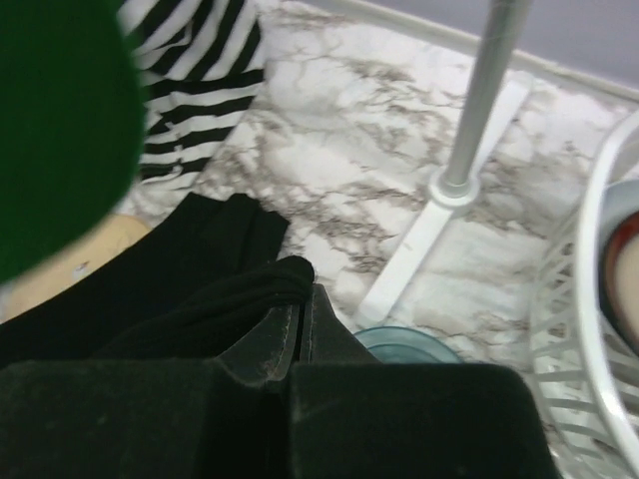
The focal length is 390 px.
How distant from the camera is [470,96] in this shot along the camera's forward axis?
12.13 inches

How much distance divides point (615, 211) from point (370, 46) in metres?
0.376

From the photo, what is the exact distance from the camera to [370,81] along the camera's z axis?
53.0cm

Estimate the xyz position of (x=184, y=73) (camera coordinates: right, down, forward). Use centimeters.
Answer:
(-17.4, -21.2, 49.0)

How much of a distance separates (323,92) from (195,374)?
0.541 metres

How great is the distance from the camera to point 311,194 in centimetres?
47.8

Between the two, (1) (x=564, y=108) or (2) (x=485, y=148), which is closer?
(2) (x=485, y=148)

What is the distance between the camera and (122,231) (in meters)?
0.468

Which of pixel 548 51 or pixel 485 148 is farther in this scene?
pixel 548 51

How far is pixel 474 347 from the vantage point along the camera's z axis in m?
0.395

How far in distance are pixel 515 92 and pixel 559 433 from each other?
38.0 cm

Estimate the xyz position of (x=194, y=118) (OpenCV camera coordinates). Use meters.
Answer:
(-0.166, -0.161, 0.508)

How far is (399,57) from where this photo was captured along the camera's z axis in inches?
21.26

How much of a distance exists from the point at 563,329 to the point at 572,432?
0.090m

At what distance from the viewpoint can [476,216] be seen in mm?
445

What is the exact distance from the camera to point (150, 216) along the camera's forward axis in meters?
0.491

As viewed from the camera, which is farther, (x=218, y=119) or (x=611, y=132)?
(x=218, y=119)
